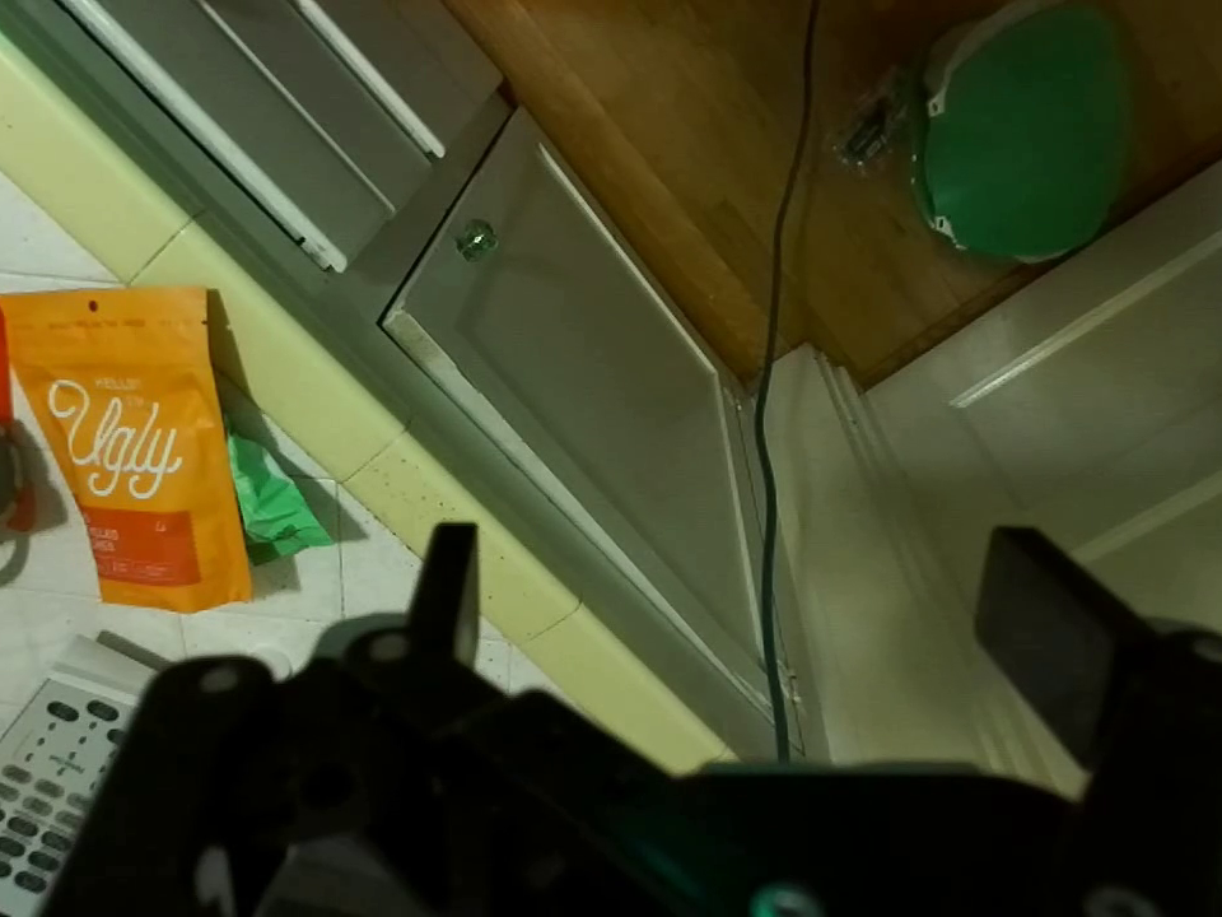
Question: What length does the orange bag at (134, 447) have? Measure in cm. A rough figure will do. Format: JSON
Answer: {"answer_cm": 18}

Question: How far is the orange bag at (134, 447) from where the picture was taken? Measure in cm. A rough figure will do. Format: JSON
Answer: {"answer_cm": 50}

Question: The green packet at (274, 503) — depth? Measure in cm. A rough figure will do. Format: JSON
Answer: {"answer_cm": 51}

